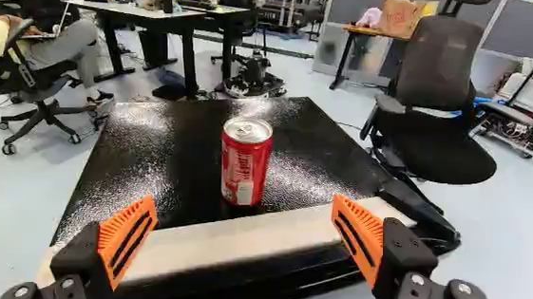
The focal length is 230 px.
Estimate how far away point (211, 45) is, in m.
4.360
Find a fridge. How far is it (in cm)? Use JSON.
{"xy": [150, 159], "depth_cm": 35.0}
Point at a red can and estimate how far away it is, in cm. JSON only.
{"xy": [248, 165], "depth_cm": 25.3}
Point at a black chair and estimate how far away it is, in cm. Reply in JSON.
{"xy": [436, 71], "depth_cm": 119.1}
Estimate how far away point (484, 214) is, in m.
1.395
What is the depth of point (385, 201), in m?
0.319
